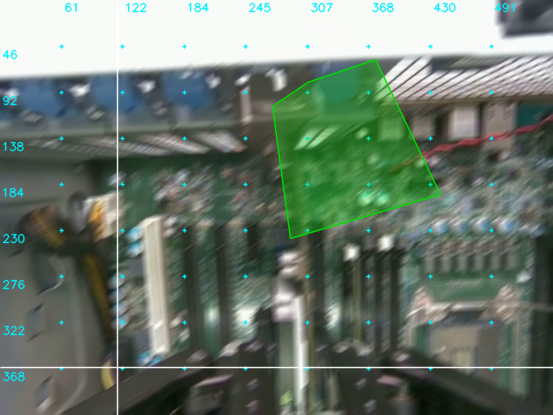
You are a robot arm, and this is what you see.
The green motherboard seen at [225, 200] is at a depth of 0.217 meters.
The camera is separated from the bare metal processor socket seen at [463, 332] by 0.222 meters.
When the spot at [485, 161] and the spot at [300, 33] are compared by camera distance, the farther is the spot at [485, 161].
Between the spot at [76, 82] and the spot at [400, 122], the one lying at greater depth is the spot at [400, 122].
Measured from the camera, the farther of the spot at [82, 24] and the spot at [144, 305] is the spot at [144, 305].
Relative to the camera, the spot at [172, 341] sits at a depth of 0.222 meters.
